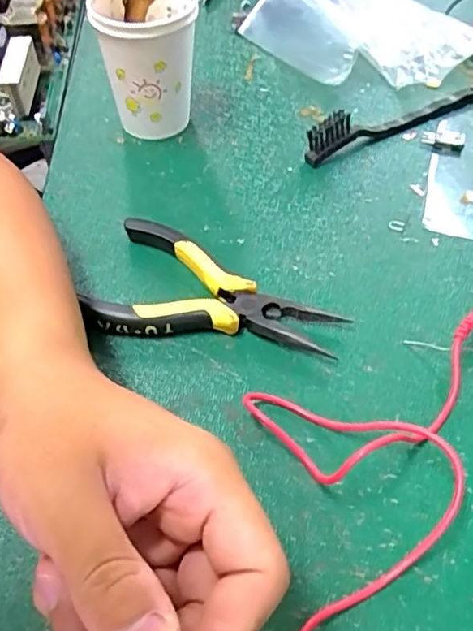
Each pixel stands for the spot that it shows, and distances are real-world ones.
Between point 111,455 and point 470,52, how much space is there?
0.481 m

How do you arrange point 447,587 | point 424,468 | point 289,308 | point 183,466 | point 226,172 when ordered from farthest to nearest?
point 226,172 > point 289,308 > point 424,468 > point 447,587 > point 183,466

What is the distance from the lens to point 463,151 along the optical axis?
0.449 meters

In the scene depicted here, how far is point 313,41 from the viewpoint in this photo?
20.27 inches

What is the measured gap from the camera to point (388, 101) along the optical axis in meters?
0.491

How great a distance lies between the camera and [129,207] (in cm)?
41.6

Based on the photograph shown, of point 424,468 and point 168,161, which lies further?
point 168,161

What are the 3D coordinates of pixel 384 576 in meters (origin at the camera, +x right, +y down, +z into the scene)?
(0.064, 0.113, 0.257)

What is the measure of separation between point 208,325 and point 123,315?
48mm

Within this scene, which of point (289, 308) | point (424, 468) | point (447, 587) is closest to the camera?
point (447, 587)

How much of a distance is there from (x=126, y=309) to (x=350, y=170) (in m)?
0.203

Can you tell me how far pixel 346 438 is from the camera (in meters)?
0.298

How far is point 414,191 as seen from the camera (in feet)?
1.386

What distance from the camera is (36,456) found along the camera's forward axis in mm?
185

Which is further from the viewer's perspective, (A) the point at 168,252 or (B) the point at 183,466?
(A) the point at 168,252

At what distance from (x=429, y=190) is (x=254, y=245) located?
134mm

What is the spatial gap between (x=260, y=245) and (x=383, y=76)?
0.225 m

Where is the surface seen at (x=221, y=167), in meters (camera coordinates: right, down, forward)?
(-0.011, -0.107, 0.440)

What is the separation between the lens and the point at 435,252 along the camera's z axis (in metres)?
0.386

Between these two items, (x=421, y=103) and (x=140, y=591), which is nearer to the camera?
(x=140, y=591)

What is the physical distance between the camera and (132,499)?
0.188 m

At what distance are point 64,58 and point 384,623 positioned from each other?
49.6 centimetres

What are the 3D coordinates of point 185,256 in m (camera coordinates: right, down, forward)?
(-0.031, -0.036, 0.366)
